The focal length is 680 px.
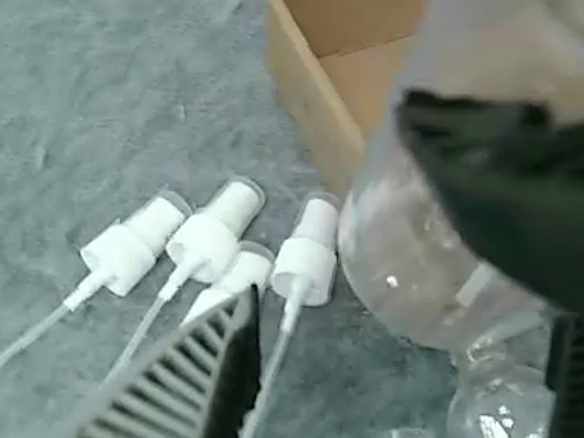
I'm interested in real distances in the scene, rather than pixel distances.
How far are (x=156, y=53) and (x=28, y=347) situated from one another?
135 millimetres

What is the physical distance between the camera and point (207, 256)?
24.3 cm

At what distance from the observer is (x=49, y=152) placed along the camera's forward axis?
0.925 feet

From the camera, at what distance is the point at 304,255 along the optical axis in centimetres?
22.8

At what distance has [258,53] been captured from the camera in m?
0.298

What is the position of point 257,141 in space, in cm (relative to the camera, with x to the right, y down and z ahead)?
(-1.4, -3.1, 27.6)

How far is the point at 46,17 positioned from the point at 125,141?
0.263 feet

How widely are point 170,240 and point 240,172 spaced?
0.130 ft

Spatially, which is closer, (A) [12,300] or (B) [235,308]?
(B) [235,308]

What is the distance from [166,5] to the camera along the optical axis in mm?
316

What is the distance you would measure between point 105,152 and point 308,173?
83 mm

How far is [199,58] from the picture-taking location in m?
0.299

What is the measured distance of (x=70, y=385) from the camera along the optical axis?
9.19 inches

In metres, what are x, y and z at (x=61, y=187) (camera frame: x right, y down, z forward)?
(-0.089, -0.013, 0.273)

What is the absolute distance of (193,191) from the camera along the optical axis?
0.267 metres

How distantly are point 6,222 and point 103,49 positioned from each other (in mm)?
88

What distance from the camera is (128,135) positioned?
0.283 meters

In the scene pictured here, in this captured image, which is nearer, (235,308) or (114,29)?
(235,308)

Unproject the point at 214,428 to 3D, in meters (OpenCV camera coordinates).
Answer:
(-0.011, 0.029, 0.096)

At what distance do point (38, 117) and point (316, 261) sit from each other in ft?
0.460

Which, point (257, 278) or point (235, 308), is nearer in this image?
point (235, 308)
